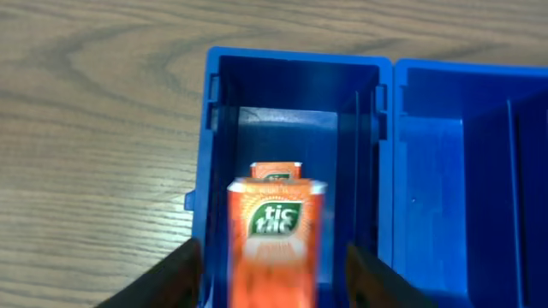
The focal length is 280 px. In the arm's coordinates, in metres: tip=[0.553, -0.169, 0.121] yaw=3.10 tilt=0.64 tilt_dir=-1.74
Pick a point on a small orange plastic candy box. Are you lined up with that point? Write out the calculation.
Small orange plastic candy box: pixel (276, 235)
Going straight down, the gripper lands at: (267, 249)
Error right in the image ~ 0.003 m
Error up in the image ~ 0.006 m
Image right, in the arm's axes = (cos(yaw), sin(yaw)) = (cos(3.10), sin(3.10)) = (-0.999, 0.042)
Image up, in the arm's axes = (-sin(yaw), cos(yaw)) = (-0.042, -0.999)
Move = error right * image right + error up * image up = 0.003 * (-0.999, 0.042) + 0.006 * (-0.042, -0.999) = (-0.003, -0.006) m
Goal = tip + move = (0.553, -0.169) + (-0.003, -0.006) = (0.550, -0.175) m
Distance to move = sqrt((-0.003)**2 + (-0.006)**2) = 0.007 m
Lined up (within 0.02 m)? 0.007 < 0.02, so yes
